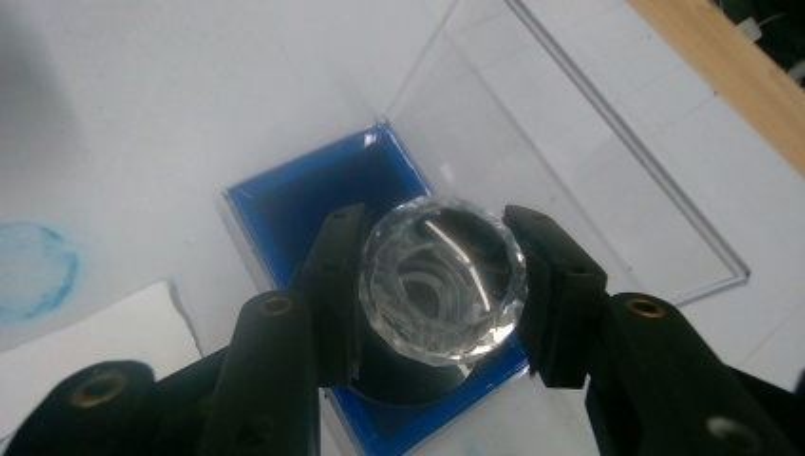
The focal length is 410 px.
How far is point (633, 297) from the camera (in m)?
0.074
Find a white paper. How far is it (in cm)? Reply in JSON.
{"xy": [137, 331], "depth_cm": 17.3}
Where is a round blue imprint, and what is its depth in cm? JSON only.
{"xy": [37, 255], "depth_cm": 17.9}
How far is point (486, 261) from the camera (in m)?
0.087
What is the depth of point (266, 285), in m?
0.188
